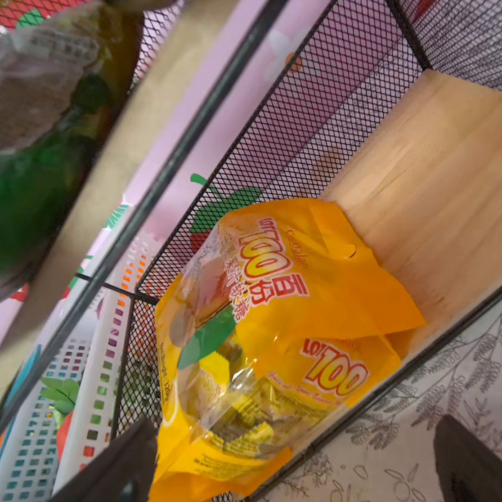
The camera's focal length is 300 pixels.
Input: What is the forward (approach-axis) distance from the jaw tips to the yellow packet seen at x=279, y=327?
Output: About 0.045 meters
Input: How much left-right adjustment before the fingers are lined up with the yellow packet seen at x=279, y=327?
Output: Left: 0.005 meters
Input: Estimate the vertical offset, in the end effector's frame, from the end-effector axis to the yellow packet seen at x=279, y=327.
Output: Up: 0.004 meters
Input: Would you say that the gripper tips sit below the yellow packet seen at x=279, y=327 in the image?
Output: Yes
